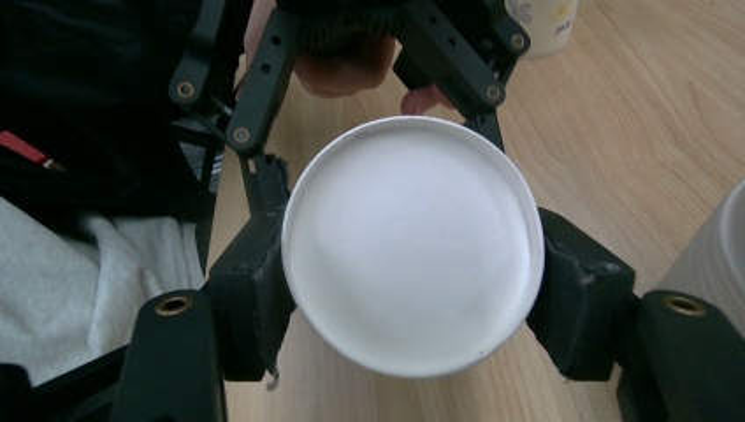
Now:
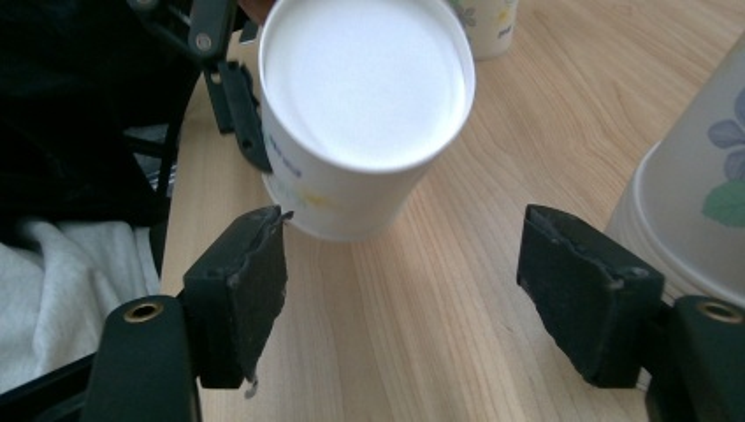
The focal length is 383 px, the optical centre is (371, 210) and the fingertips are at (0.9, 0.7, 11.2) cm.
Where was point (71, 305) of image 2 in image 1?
[122, 303]
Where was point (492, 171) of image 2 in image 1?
[544, 181]
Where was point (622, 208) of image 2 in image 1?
[704, 237]
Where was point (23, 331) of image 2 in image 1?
[80, 326]
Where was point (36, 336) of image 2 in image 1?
[91, 332]
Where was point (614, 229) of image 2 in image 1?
[691, 257]
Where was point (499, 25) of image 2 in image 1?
[558, 20]
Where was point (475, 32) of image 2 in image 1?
[530, 27]
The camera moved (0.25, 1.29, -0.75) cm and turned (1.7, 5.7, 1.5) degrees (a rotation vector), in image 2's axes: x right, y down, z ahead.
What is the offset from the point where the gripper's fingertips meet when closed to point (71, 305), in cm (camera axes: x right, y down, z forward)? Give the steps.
Match in image 1: (122, 303)
Lens distortion: small
Without the rotation = (122, 303) rotated by (-1.7, -5.7, -1.5) degrees = (64, 330)
Shift in y = 330 − 305 = 25 px
Pixels from centre = 330 − 210 = 120 px
Depth = (focal length × move down − pixels from centre × move ahead) ÷ shift = (383 × 1.29 − 120 × (-0.75)) ÷ 25 = (494.07 − (-90)) ÷ 25 = 584.07 ÷ 25 = 23.4 cm
Right of the camera ≈ -18.6 cm
Down from the camera ≈ 5.8 cm
Offset = (right, down, depth) − fingertips = (-18.6, 5.8, 23.4) − (0.9, 0.7, 11.2) = (-19.5, 5.1, 12.2) cm
Between the fingers? no
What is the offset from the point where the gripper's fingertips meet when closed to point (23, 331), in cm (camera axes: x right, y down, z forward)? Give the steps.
Match in image 1: (80, 326)
Lens distortion: small
Without the rotation = (80, 326) rotated by (-1.7, -5.7, -1.5) degrees = (15, 358)
Shift in y = 358 − 331 = 27 px
Pixels from centre = 358 − 210 = 148 px
Depth = (focal length × move down − pixels from centre × move ahead) ÷ shift = (383 × 1.29 − 148 × (-0.75)) ÷ 27 = (494.07 − (-111)) ÷ 27 = 605.07 ÷ 27 = 22.4 cm
Right of the camera = (x − centre x) × depth ÷ focal length = (23 − 371) × 22.4 ÷ 383 = -20.4 cm
Down from the camera = (y − centre y) × depth ÷ focal length = (331 − 210) × 22.4 ÷ 383 = 7.1 cm
Offset = (right, down, depth) − fingertips = (-20.4, 7.1, 22.4) − (0.9, 0.7, 11.2) = (-21.3, 6.4, 11.2) cm
Between the fingers? no
